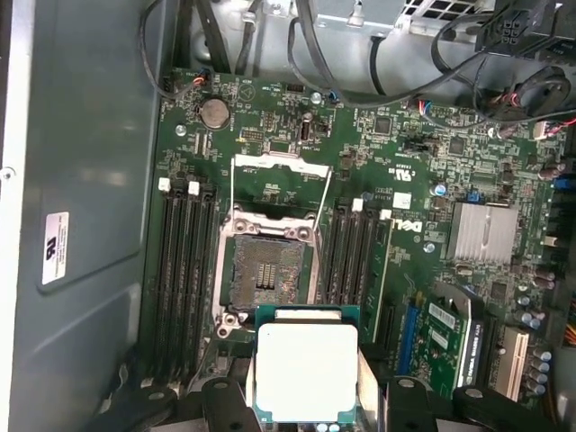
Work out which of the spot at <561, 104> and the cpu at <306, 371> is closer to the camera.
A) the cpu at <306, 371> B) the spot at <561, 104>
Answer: A) the cpu at <306, 371>
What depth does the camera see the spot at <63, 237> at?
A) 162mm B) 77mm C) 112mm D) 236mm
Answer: A) 162mm
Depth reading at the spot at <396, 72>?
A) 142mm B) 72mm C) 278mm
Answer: C) 278mm
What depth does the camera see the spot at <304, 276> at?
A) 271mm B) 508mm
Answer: A) 271mm
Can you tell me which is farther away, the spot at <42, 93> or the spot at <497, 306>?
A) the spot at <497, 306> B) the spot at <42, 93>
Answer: A) the spot at <497, 306>
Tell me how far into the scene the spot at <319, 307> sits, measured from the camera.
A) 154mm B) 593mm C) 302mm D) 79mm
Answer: A) 154mm
